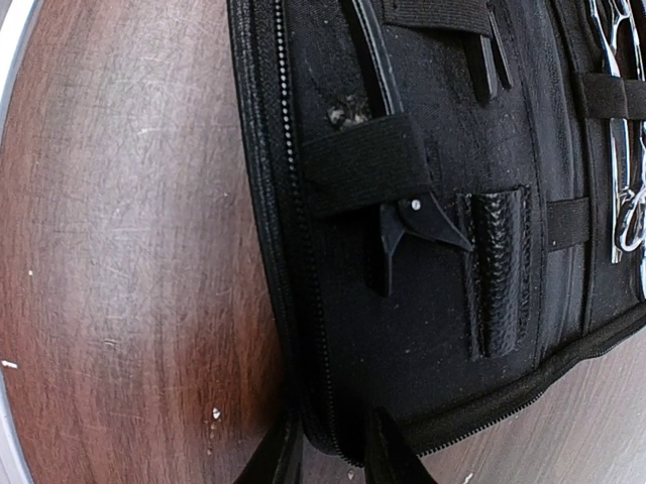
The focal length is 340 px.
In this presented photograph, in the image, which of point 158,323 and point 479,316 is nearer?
point 158,323

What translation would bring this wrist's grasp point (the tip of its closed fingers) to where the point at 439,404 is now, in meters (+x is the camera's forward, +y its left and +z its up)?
(0.013, -0.037, -0.003)

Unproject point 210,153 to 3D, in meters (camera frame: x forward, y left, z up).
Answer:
(0.079, 0.029, 0.021)

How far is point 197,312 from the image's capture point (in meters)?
0.08

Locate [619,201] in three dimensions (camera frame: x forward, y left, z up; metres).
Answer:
(0.115, -0.132, 0.018)

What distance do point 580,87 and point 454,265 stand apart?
0.299 ft

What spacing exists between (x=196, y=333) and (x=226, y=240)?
0.03 metres

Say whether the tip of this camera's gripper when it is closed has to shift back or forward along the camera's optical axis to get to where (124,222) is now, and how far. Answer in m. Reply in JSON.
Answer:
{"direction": "back", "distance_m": 0.017}

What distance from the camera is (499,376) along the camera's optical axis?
111mm

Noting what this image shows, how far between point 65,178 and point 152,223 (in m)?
0.03

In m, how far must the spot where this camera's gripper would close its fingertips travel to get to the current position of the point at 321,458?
0.02

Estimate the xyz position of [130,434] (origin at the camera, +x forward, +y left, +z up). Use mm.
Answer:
(81, 60, -59)

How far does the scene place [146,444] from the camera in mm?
82

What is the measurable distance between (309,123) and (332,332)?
0.05m

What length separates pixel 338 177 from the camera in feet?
0.24

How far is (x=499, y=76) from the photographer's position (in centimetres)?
9.0

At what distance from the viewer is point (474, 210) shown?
3.62 inches

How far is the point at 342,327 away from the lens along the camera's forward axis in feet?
0.29

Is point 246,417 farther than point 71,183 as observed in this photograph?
Yes

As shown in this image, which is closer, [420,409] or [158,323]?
[158,323]

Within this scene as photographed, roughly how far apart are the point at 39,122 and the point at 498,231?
5.18 inches

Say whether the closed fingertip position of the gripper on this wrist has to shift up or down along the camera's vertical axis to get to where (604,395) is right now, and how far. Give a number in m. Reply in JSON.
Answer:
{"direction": "down", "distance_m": 0.044}

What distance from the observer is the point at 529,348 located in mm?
112

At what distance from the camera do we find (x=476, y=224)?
0.305 feet
